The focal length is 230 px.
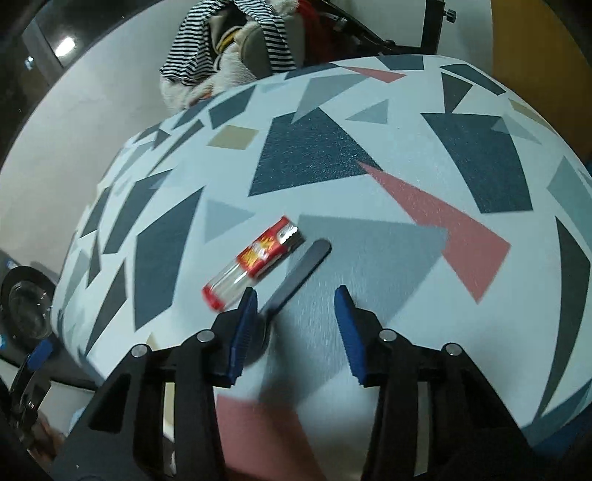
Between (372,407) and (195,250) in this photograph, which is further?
(195,250)

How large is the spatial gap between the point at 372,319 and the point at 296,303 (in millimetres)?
60

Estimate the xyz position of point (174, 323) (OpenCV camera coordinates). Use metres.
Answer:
(-0.100, 0.071, 0.158)

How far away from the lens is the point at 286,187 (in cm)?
19.4

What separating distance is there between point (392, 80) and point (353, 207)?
0.249 meters

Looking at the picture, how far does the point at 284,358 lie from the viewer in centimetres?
12.3

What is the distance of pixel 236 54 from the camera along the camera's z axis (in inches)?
17.76

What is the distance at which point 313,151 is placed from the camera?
209 mm

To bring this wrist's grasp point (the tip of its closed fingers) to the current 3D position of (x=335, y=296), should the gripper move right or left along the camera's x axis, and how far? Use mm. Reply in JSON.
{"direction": "right", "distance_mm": 20}

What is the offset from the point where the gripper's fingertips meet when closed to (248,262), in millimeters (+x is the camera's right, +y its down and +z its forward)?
(-34, -19, 24)

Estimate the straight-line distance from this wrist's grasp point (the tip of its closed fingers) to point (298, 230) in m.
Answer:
0.049

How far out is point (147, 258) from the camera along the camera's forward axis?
0.209 meters

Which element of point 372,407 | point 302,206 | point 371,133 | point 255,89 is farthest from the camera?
point 255,89

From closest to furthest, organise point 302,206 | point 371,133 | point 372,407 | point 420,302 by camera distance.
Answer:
1. point 372,407
2. point 420,302
3. point 302,206
4. point 371,133

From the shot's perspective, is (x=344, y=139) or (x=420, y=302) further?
(x=344, y=139)

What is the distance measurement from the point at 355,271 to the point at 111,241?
34.4 centimetres

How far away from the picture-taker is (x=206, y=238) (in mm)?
193

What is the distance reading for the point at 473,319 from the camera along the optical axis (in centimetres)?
9.6

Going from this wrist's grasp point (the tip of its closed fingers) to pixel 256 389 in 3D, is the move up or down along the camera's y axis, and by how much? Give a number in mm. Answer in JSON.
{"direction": "down", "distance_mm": 57}

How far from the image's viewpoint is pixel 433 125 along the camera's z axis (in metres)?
0.182

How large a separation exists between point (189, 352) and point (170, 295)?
0.132 m

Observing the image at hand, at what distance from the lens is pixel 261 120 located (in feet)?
0.916

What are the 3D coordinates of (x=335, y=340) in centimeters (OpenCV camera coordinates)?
(2.2, 6.0, 12.0)

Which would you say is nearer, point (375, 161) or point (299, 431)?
point (299, 431)

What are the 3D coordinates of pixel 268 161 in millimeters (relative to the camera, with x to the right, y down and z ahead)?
(-28, -77, 223)

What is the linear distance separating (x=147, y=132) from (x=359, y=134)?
0.593 metres

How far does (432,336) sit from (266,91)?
42.0cm
